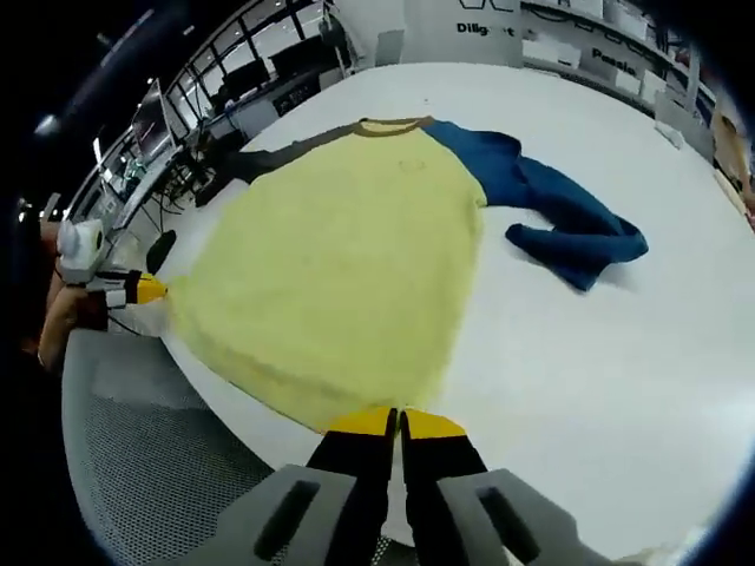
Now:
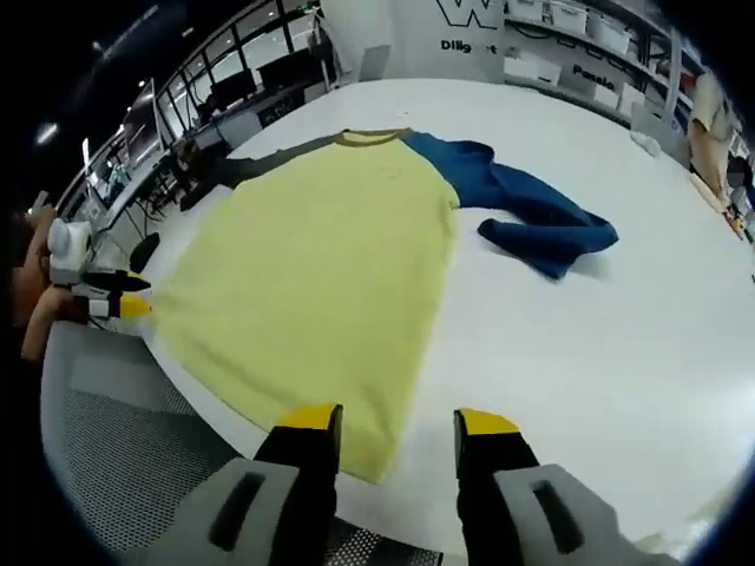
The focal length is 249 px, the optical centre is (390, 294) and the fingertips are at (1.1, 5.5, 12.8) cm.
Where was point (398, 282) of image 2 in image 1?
[422, 283]
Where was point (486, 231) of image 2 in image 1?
[513, 236]
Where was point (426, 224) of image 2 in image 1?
[451, 223]
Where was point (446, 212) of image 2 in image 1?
[472, 211]
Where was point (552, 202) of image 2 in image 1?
[581, 202]
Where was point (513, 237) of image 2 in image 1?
[541, 244]
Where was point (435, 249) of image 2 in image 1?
[461, 249]
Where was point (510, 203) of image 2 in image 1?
[538, 202]
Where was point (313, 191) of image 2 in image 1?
[331, 187]
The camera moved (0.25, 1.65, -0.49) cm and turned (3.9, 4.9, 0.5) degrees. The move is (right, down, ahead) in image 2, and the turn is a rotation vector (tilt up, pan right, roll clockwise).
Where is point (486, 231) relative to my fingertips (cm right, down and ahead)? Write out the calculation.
In image 1: (513, 236)
Lens distortion: too large to triangulate
Depth by eye ≈ 20.4 cm
Right of the camera ≈ 8.5 cm
Down from the camera ≈ -5.6 cm
From the fingertips = (right, down, depth) - fingertips = (8.5, -5.6, 20.4) - (1.1, 5.5, 12.8) = (7.4, -11.1, 7.6) cm
If I closed now, would that point be between the fingertips? no
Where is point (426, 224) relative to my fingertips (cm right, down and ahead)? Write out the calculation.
In image 1: (451, 223)
Lens distortion: too large to triangulate
Depth by eye ≈ 22.1 cm
Right of the camera ≈ 3.3 cm
Down from the camera ≈ -6.5 cm
From the fingertips = (right, down, depth) - fingertips = (3.3, -6.5, 22.1) - (1.1, 5.5, 12.8) = (2.2, -12.0, 9.3) cm
If I closed now, would that point be between the fingertips? no
